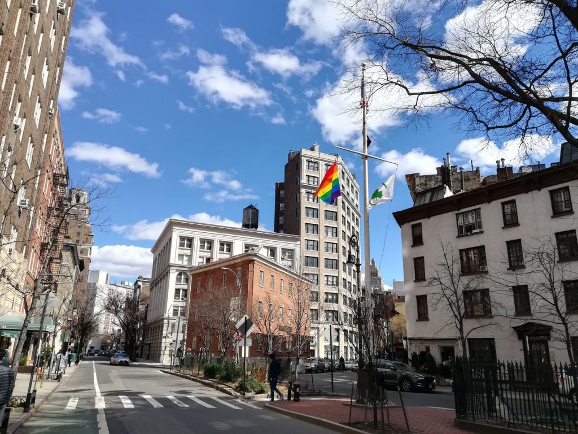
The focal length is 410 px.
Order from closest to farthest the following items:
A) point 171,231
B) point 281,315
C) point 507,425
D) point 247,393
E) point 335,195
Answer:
point 507,425 → point 247,393 → point 335,195 → point 281,315 → point 171,231

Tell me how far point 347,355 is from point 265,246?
86.2 feet

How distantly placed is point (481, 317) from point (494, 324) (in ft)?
3.41

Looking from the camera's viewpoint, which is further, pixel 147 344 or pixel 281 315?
pixel 147 344

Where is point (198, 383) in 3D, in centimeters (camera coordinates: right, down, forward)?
(-527, 976, 2398)

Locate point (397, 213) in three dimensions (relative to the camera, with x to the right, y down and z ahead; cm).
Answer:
(970, -33, 3662)

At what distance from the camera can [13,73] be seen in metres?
21.1

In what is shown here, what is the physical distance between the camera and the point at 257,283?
43875mm

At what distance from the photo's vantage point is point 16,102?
22391 millimetres

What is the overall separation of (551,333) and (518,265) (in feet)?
15.7

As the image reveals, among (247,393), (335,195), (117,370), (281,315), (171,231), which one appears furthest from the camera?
(171,231)

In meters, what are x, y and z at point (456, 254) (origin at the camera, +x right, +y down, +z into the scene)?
(13.08, 2.88, 31.95)

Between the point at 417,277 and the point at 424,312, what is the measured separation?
2.93 m

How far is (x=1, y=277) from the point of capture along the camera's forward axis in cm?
2052

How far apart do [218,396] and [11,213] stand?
1378cm

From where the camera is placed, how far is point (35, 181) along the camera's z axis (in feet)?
90.8

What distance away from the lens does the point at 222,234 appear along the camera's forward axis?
6988 cm

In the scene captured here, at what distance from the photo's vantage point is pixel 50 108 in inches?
1241

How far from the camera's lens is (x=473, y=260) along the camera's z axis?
31.1m

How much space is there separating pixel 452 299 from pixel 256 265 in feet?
67.6

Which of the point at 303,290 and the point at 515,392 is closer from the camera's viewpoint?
the point at 515,392

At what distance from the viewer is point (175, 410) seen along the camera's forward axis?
1327 cm
